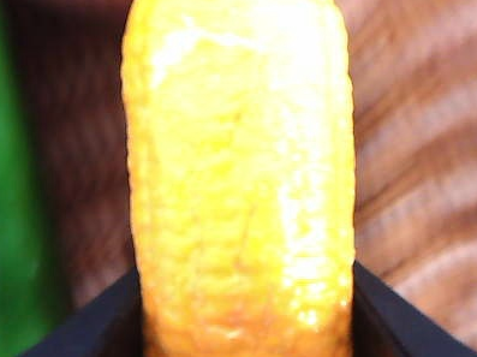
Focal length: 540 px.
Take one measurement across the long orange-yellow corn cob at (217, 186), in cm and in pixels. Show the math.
Real size ~ 4.1 cm
Endpoints: (130, 189), (355, 183)
Size in pixels = sqrt((355 - 130)**2 + (189 - 183)**2) = 225 px
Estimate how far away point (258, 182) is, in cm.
8.9
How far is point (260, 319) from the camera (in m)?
0.088
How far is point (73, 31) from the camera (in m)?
0.153
